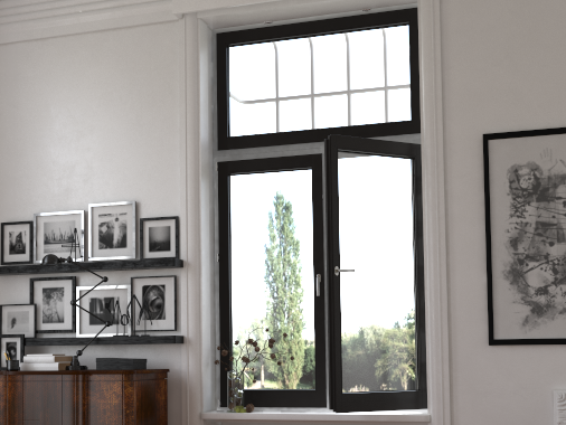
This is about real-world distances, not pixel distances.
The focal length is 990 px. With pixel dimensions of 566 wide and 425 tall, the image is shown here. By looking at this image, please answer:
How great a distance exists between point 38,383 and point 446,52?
338cm

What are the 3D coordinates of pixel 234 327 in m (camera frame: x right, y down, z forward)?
(-0.34, 0.81, 6.97)

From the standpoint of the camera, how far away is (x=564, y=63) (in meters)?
6.26

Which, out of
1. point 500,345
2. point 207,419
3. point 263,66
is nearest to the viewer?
point 500,345

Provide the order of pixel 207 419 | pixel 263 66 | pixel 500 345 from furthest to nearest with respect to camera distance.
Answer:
pixel 263 66 → pixel 207 419 → pixel 500 345

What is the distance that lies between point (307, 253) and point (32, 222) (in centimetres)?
204

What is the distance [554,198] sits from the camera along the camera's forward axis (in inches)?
243

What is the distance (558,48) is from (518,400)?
2.18 m

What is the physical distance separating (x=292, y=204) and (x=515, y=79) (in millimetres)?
1697

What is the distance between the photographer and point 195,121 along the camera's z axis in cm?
694

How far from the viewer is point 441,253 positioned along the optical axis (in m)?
6.30

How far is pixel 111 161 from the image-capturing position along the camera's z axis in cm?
711

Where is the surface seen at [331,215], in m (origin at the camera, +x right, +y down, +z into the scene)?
(0.30, 0.02, 6.27)

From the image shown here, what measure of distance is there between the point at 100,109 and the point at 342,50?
1785 mm

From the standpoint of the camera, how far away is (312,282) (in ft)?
22.5

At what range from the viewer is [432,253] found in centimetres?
632

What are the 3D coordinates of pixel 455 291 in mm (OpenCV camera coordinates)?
(1085, 498, 6270)

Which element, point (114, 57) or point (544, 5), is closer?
point (544, 5)

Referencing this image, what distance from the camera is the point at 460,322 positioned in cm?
624

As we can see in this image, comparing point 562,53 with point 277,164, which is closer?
point 562,53

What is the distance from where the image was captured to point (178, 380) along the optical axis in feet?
22.1

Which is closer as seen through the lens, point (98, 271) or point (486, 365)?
point (486, 365)

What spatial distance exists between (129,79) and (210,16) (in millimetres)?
740
